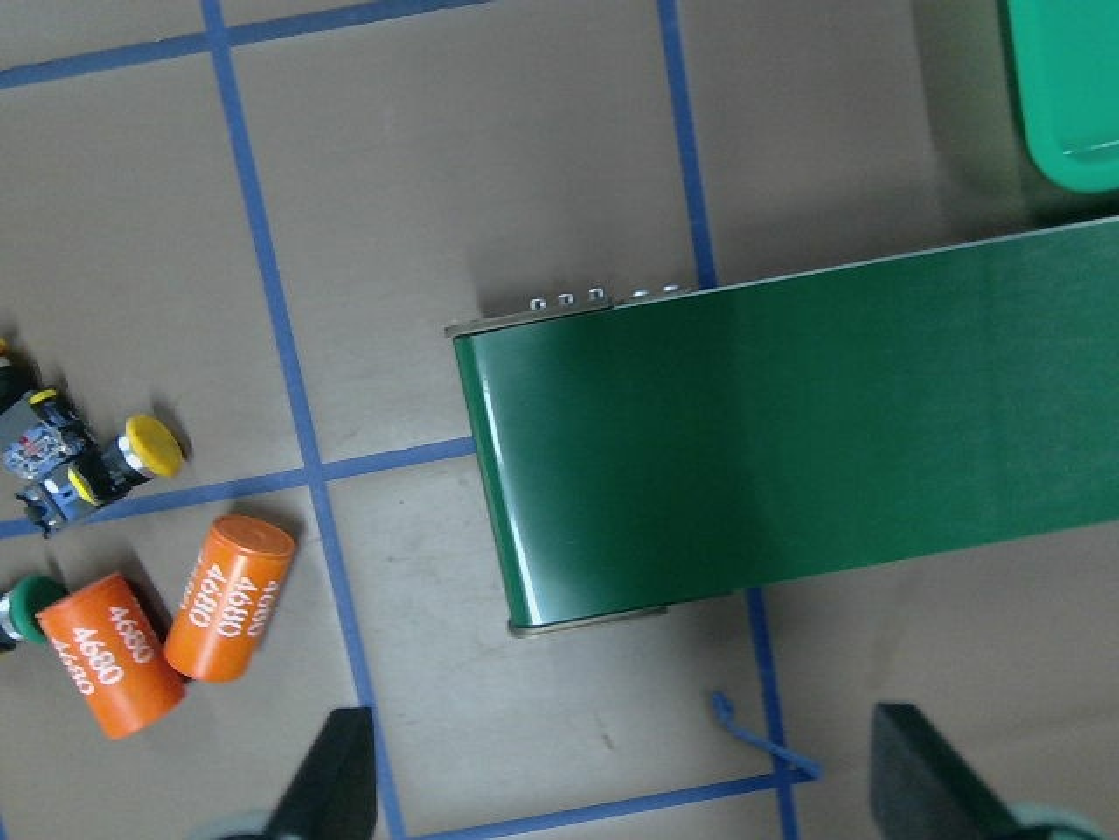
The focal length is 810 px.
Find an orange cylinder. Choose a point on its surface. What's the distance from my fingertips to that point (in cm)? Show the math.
Where the fingertips would meet: pixel (626, 714), depth ≈ 16.0 cm
Orange cylinder: pixel (242, 564), depth ≈ 42.5 cm
Ahead = object depth - fingertip depth = 42.5 - 16.0 = 26.5 cm
Right of the fingertips ≈ -18.3 cm
Down from the fingertips ≈ 1.8 cm
Straight-line distance = √(ahead² + right² + down²) = √(26.5² + (-18.3)² + 1.8²) = 32.3 cm
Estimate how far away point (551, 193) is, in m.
0.445
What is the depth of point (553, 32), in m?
0.433
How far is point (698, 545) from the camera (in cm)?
39.9
